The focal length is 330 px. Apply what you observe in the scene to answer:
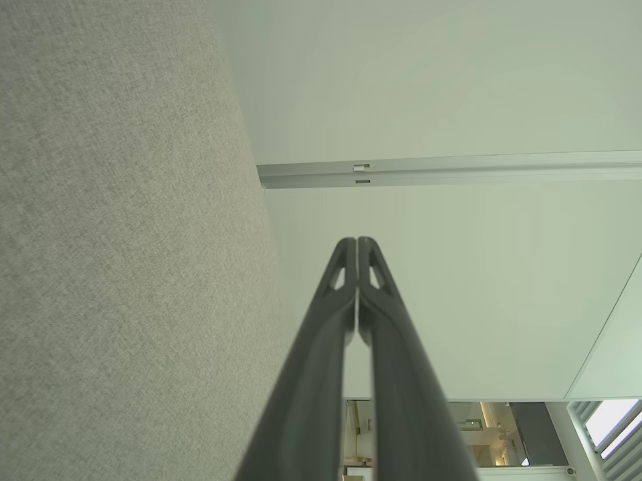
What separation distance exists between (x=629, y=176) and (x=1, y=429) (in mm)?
1012

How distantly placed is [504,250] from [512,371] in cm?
56.8

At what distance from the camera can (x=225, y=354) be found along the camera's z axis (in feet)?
1.025

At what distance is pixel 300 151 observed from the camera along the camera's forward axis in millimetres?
731

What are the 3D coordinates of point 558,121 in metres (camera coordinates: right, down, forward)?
(0.492, -0.247, 0.619)

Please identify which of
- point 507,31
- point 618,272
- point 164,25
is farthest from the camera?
point 618,272

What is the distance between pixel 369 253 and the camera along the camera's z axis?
9.4 cm

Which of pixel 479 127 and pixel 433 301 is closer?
pixel 479 127

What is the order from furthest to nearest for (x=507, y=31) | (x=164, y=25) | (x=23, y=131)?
(x=507, y=31), (x=164, y=25), (x=23, y=131)

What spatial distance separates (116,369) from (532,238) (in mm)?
915

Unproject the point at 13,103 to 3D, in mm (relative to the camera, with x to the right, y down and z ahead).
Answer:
(-127, -56, 136)

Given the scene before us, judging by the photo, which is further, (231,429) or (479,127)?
(479,127)

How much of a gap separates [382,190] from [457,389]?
0.901m

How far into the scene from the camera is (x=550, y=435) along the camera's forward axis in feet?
9.271

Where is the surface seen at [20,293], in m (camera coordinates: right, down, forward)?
(-0.126, 0.022, 0.142)

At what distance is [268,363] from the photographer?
42.6cm

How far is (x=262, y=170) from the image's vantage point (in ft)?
2.547

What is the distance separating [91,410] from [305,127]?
62.4cm

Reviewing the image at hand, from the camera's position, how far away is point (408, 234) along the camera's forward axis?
84.0 cm

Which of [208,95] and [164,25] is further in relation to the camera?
[208,95]

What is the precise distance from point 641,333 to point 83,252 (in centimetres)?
143.9

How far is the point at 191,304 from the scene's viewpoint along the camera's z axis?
26.0cm

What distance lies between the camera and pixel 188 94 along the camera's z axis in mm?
257
